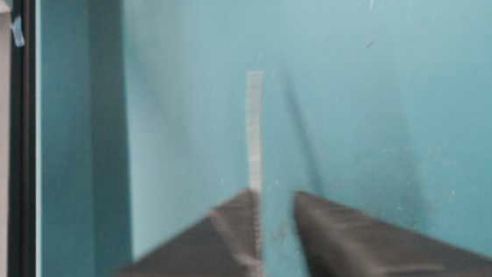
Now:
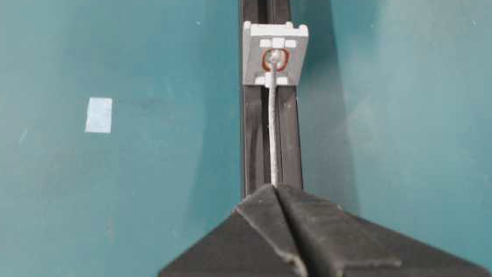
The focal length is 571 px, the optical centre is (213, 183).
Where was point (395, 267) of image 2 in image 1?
on the gripper
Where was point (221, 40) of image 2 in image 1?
out of view
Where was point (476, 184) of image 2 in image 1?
[261, 82]
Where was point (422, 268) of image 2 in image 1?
on the gripper
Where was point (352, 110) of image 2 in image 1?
[131, 11]
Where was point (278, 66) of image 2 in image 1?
out of view
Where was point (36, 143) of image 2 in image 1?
out of view
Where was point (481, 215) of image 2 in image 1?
[262, 118]
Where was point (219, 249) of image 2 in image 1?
on the gripper
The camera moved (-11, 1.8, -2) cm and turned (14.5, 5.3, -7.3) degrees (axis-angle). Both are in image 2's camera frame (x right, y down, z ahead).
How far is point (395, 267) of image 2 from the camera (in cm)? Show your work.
Same point in image 1: it moves with the camera, so can't triangulate
Estimated depth ≈ 8.6 cm
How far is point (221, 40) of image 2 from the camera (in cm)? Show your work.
Same point in image 1: out of view, so can't triangulate
Estimated depth ≈ 27.0 cm
